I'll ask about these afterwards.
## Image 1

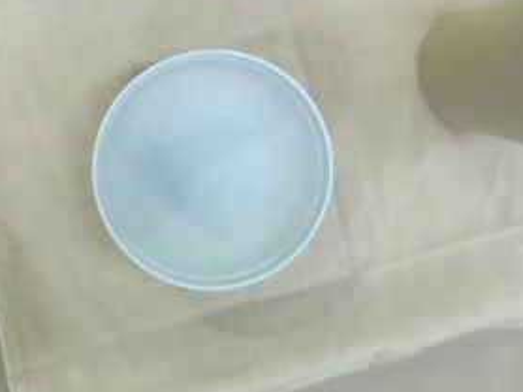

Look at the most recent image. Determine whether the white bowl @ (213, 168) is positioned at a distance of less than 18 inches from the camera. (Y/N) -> Y
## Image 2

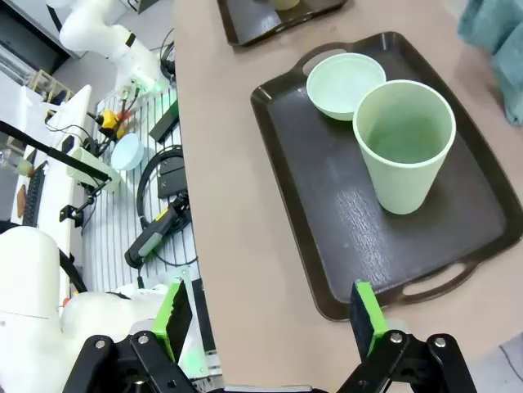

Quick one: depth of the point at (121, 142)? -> 31 inches
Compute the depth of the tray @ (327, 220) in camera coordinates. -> 15 inches
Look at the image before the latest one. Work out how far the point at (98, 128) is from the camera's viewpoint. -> 13 inches
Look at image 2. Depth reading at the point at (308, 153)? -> 17 inches
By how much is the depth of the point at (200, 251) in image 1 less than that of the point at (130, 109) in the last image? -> 21 inches
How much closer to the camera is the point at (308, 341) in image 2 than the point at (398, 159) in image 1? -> 2 inches
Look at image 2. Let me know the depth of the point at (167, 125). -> 31 inches
